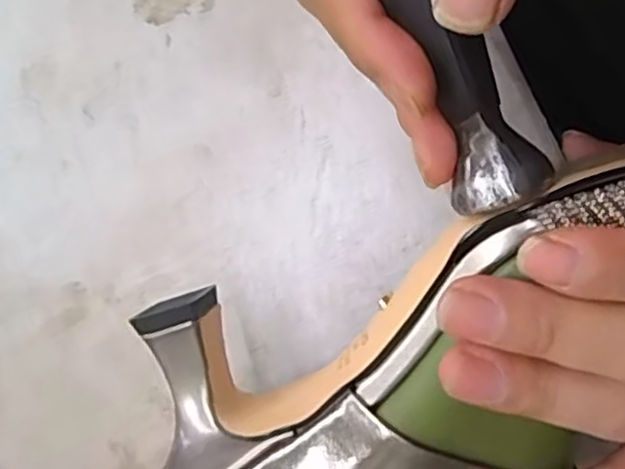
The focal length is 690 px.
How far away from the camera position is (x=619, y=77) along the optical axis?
0.41m

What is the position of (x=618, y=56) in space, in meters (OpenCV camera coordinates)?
(0.197, -0.113, 0.408)

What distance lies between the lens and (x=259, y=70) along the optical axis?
0.951 ft

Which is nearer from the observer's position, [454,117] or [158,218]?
[454,117]

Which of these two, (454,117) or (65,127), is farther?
(65,127)

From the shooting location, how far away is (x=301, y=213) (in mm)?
278

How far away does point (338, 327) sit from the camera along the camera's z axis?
26.8cm

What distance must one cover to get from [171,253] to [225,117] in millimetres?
58

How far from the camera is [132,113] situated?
0.30 m

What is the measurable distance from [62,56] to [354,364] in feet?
0.63

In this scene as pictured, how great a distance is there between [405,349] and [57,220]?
161 mm

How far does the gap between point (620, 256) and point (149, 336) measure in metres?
0.14

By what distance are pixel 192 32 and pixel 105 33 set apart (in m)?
0.04

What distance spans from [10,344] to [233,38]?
14.5cm

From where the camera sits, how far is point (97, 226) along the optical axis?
0.954ft

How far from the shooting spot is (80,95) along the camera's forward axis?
0.988 ft

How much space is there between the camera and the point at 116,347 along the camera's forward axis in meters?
0.28

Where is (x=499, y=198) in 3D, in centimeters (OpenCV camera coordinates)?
(5.0, -1.0, 17.9)

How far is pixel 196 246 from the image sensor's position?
0.28 metres

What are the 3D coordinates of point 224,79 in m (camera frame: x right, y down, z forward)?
(-0.036, -0.066, 0.292)
